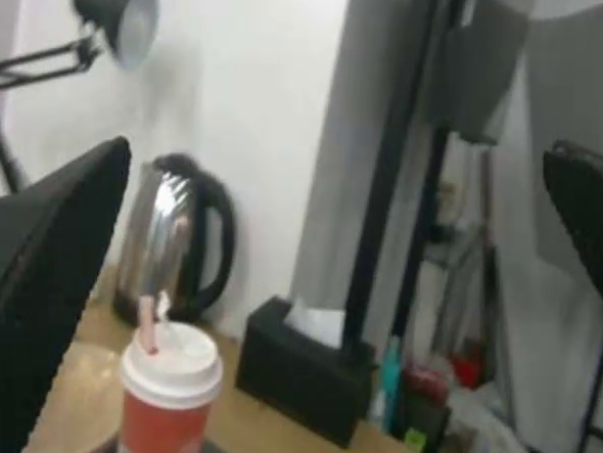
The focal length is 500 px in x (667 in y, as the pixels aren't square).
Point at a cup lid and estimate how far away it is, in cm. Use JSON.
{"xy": [176, 377], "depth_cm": 40.7}
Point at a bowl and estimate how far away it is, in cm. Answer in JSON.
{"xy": [77, 426], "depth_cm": 59.2}
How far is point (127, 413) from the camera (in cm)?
41.5
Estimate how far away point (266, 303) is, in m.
0.874
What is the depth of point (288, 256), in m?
0.910
